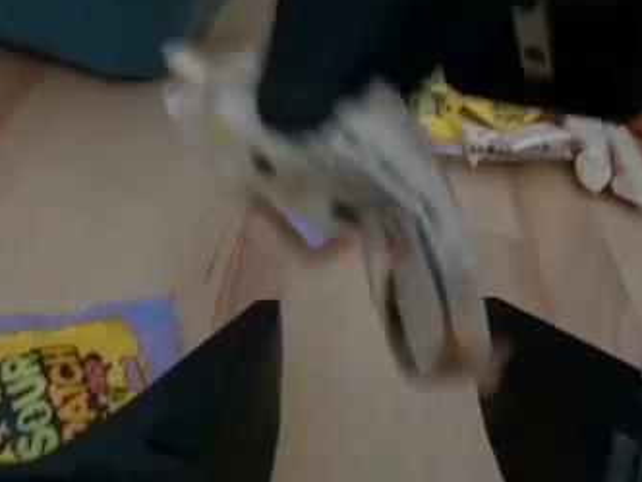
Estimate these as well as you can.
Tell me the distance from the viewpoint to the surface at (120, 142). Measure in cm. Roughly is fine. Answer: 28
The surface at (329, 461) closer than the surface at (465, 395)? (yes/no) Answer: yes
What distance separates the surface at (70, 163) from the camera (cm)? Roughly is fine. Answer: 26
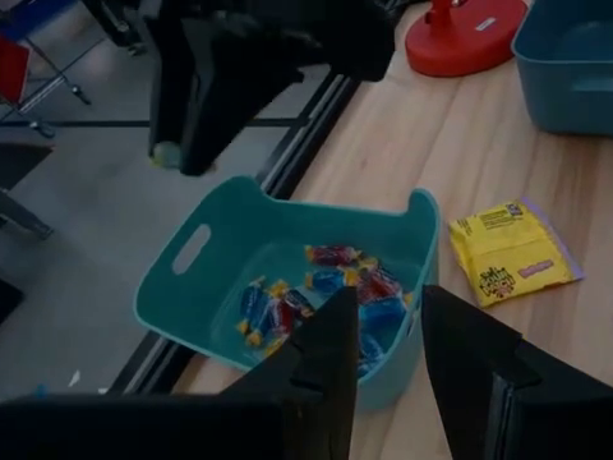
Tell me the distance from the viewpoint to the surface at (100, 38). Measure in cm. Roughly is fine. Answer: 434
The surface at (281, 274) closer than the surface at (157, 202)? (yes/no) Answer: yes
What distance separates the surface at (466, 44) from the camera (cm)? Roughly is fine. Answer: 45
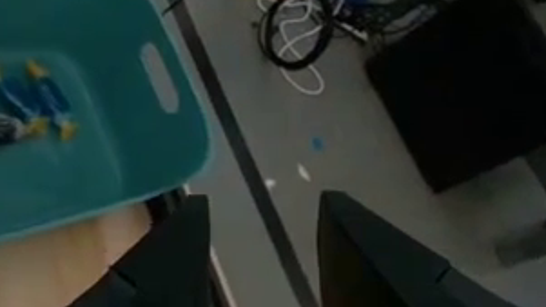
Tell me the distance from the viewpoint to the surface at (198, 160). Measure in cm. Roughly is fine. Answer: 33
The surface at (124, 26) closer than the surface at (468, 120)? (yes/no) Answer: yes
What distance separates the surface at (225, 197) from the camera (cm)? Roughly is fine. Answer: 162
